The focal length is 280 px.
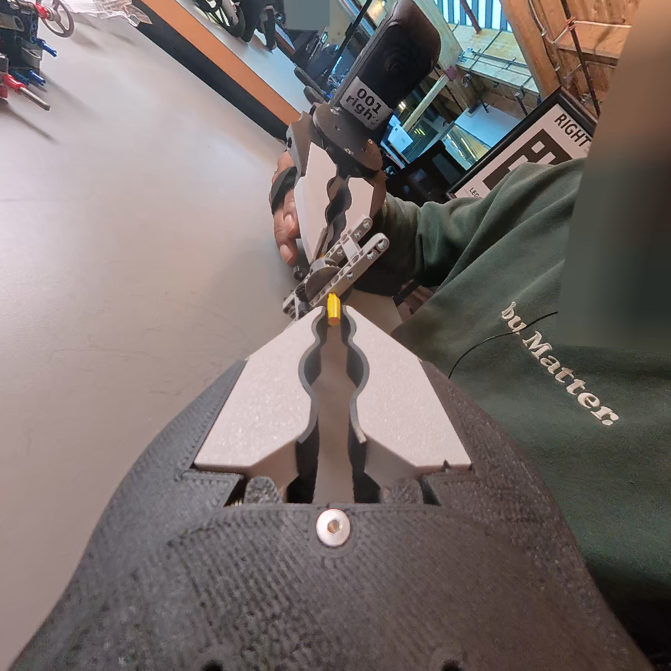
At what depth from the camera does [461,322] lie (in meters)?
0.306

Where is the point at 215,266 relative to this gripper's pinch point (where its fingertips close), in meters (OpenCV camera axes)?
(-0.099, -0.043, 0.080)

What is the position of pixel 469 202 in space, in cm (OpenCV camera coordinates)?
(19.9, -19.7, 41.7)

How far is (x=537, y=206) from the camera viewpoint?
0.323 meters

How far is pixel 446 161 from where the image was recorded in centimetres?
116.6

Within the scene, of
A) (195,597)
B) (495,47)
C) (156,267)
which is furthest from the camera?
(495,47)

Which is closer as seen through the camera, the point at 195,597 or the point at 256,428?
the point at 195,597

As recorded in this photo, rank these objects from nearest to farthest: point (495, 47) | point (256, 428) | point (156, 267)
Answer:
1. point (256, 428)
2. point (156, 267)
3. point (495, 47)

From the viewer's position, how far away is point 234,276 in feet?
0.787

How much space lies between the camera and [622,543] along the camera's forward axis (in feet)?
0.571

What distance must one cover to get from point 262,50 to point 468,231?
2.989 ft

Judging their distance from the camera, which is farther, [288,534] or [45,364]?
[45,364]

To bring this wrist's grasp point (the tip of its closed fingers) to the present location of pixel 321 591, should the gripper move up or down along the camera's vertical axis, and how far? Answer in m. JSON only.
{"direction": "down", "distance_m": 0.053}

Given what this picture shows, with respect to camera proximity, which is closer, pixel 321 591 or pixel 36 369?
pixel 321 591

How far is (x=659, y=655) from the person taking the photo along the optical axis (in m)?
0.196

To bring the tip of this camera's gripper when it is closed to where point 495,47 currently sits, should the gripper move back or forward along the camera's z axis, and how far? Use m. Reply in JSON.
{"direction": "forward", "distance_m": 4.592}

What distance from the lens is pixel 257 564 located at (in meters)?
0.046

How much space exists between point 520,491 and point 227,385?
7.9cm

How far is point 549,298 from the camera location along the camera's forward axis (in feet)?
0.813

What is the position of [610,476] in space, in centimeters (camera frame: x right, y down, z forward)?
(18.2, 9.3, 18.6)

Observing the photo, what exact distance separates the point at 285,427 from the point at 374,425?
2.3 cm

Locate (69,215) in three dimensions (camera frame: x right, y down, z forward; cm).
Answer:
(-16.4, -7.4, 17.4)

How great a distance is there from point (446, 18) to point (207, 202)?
288.80 inches

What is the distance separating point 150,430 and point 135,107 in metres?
0.355

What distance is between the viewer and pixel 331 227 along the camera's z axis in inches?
9.66

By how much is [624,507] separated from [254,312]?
28.5 cm

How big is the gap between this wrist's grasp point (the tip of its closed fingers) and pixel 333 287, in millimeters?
14
